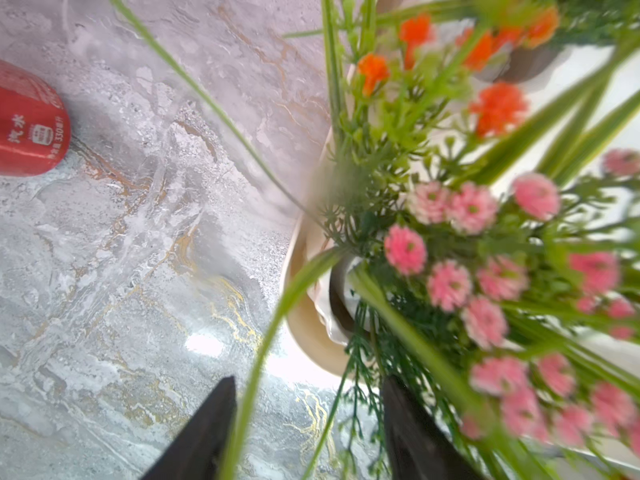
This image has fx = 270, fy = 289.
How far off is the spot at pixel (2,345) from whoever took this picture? 20.2cm
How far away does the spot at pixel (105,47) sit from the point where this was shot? 18.1cm
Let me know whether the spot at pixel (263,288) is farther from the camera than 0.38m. No
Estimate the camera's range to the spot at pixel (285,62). 19.6cm
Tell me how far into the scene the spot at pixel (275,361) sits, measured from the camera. 23.0cm
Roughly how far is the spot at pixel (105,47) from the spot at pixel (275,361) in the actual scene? 25.5cm
